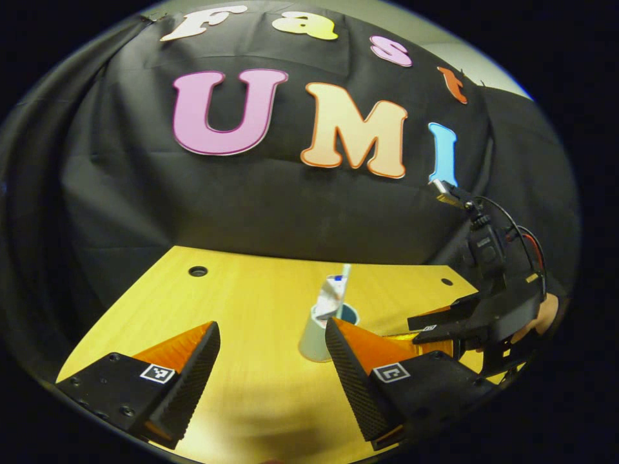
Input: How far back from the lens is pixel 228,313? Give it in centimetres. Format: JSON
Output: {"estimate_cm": 35}
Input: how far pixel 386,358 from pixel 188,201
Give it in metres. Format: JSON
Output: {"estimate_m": 0.57}
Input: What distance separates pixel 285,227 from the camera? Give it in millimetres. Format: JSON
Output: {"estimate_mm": 592}
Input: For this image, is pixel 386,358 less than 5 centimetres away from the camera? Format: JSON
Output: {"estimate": false}
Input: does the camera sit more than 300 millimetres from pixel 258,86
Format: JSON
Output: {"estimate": true}
